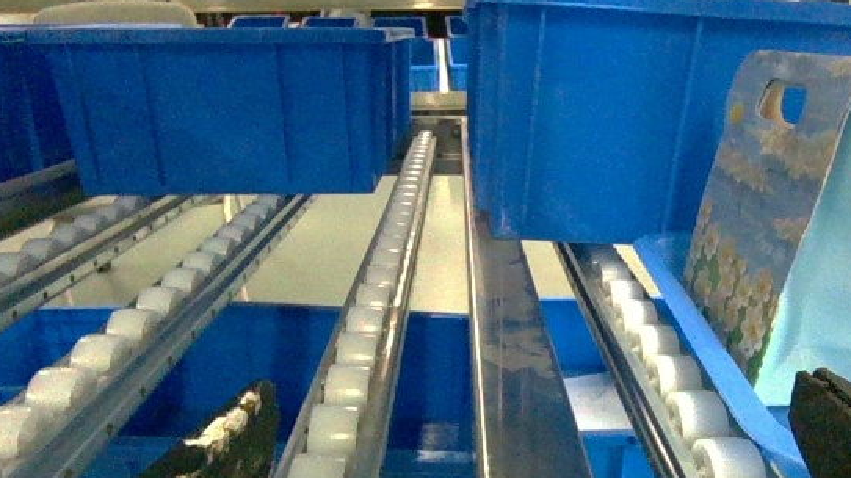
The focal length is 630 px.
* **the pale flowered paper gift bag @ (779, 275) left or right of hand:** right
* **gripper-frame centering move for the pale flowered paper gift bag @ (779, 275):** right by 11.6 cm, down by 7.4 cm
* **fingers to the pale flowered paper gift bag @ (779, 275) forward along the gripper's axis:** 15.2 cm
